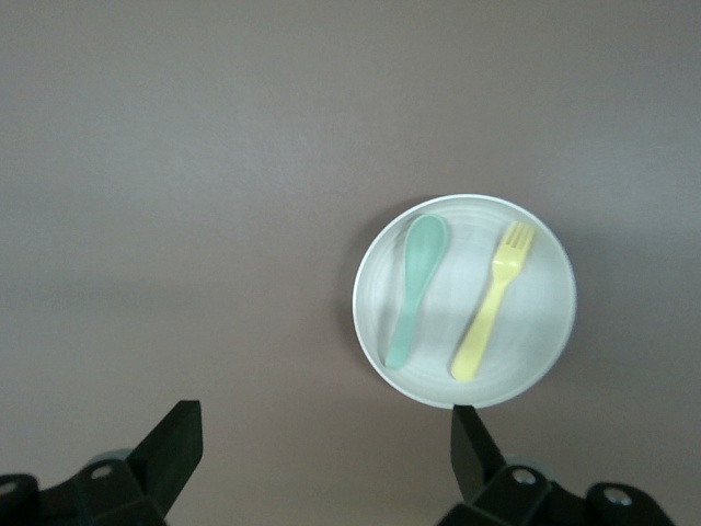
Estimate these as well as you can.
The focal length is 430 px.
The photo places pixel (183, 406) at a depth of 14.3 centimeters.
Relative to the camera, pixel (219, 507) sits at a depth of 44.7 centimeters.
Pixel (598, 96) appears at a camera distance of 37.2 centimeters.
